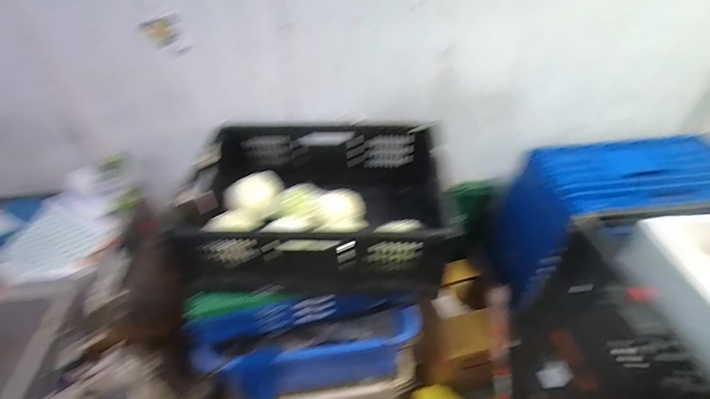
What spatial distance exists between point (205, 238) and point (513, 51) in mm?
1033

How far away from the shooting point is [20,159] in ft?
3.529

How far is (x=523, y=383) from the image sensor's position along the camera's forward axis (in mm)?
1062

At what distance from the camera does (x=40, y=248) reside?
913 mm

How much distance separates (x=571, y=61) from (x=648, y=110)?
372 millimetres

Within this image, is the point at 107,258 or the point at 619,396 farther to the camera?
the point at 107,258

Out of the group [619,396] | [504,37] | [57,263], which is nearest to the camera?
[619,396]

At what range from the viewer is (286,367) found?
114.7 cm

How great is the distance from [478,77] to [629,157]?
52.5 centimetres

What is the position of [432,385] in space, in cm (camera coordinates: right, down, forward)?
(27.3, 65.9, 129.9)

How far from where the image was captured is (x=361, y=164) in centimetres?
109.6

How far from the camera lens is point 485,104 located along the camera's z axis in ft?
4.097

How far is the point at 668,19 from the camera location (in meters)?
1.098

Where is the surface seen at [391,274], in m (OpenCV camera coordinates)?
(0.084, 0.171, 0.839)

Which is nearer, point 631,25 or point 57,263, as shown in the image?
point 57,263

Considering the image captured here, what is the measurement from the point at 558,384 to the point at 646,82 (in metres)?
1.025

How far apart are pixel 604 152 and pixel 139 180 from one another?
55.46 inches

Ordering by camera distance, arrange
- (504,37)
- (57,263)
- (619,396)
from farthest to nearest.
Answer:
1. (504,37)
2. (57,263)
3. (619,396)

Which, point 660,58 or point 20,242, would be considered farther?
point 660,58

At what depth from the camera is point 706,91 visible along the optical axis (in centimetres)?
123.4

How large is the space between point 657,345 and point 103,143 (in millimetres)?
1439

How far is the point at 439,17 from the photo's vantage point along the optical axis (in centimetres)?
101.5

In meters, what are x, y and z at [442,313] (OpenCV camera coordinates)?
(0.290, 0.381, 1.226)
